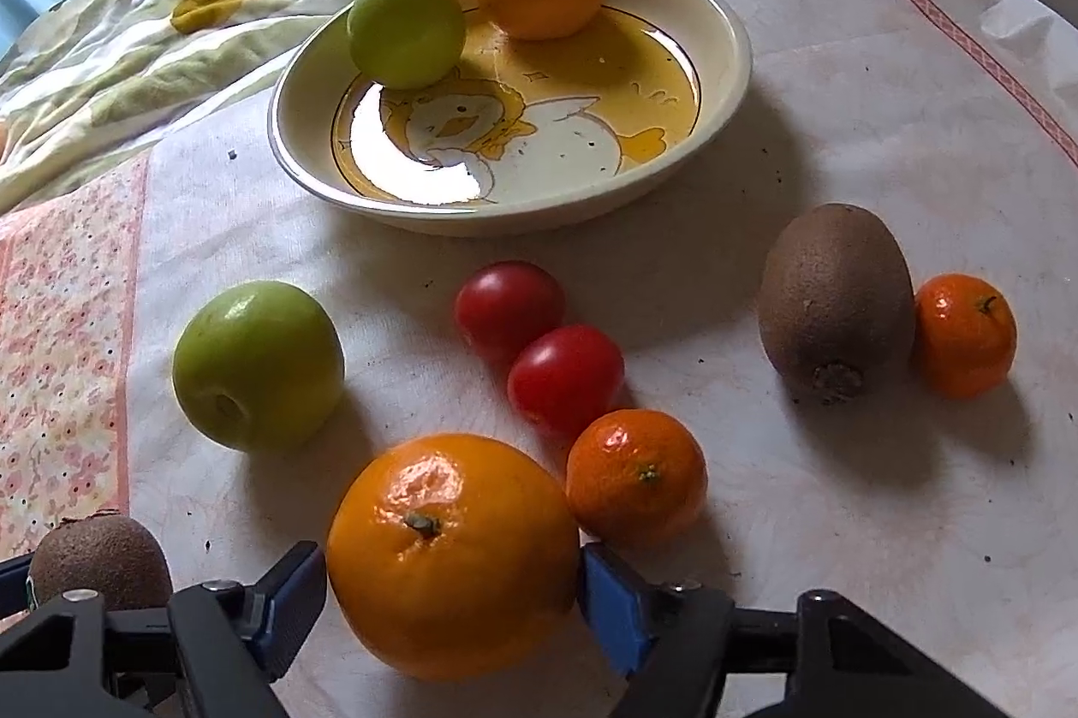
From which side should air be blown at the green apple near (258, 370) to move it away from the photo's middle, left or right? Return JSON.
Answer: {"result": "right"}
To check whether a tray fits between them, you run a ruler from the green apple toward the big orange near (453, 543). Which way in the picture does it point, right or left? Return JSON.
Answer: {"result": "right"}
With pixel rows counted downward from the top edge, which has the smaller row number, the big orange near (453, 543) or the green apple? Return JSON.
Answer: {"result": "the green apple"}
In top-left-origin pixel coordinates, is the y of the big orange near (453, 543) minus the y of the green apple negative or positive? Return JSON.
Answer: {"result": "positive"}
